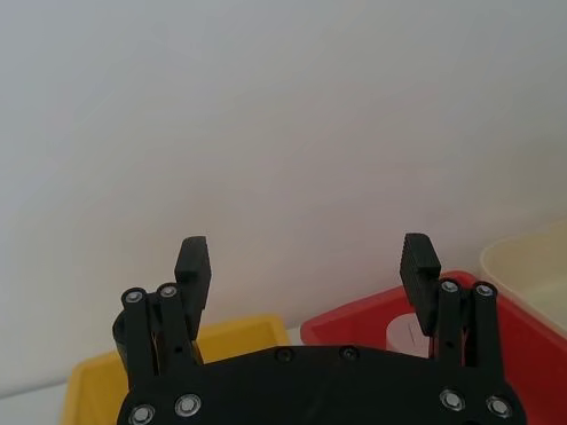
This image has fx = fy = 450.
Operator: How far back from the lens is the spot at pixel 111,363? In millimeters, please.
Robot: approx. 394 mm
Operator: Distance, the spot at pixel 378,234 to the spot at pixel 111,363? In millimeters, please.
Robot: approx. 288 mm
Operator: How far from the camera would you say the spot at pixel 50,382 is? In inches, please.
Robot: approx. 18.5 in
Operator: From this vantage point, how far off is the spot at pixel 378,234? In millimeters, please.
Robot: approx. 487 mm
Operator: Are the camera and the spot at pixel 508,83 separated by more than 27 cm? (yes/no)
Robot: yes
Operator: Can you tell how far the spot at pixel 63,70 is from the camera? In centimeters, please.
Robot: approx. 34.2 cm
